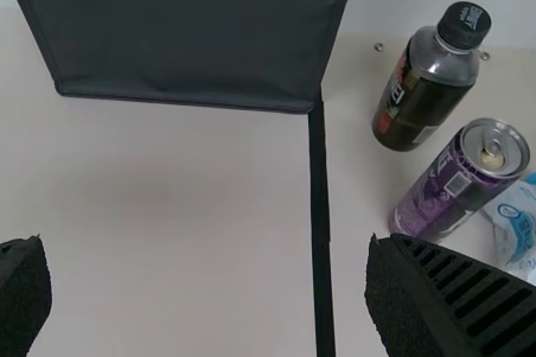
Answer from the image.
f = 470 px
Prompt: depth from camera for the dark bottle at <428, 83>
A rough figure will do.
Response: 0.43m.

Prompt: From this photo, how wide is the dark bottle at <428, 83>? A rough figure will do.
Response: 0.07m.

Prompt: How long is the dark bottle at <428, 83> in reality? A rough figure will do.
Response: 0.17m.

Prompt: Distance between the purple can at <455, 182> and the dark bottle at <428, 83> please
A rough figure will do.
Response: 0.12m.

